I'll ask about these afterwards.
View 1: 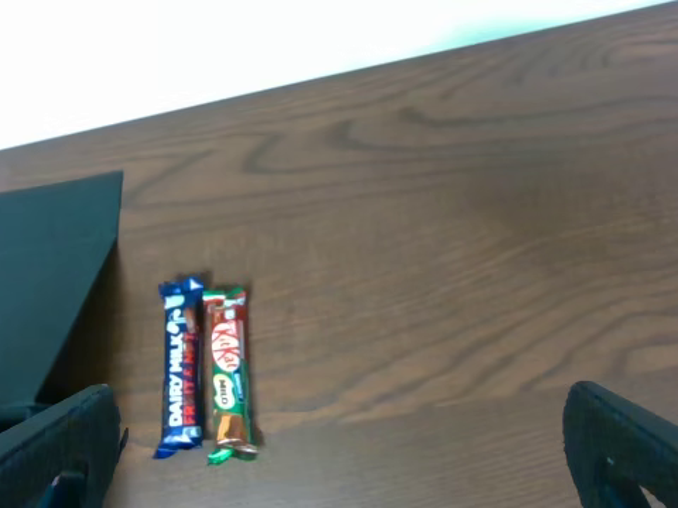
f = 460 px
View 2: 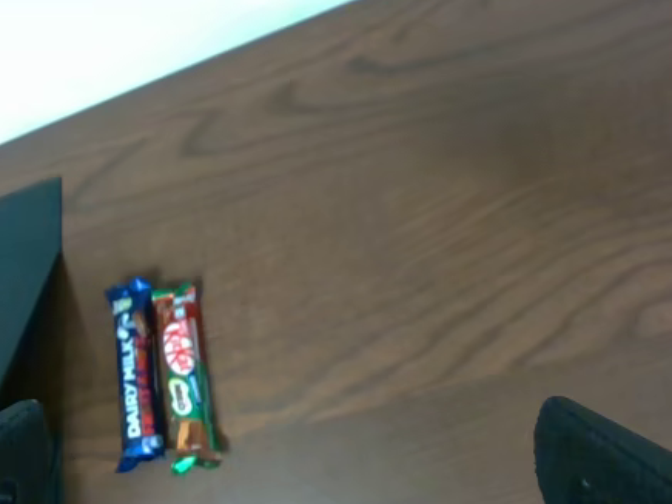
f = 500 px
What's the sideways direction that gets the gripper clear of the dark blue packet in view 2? Right.
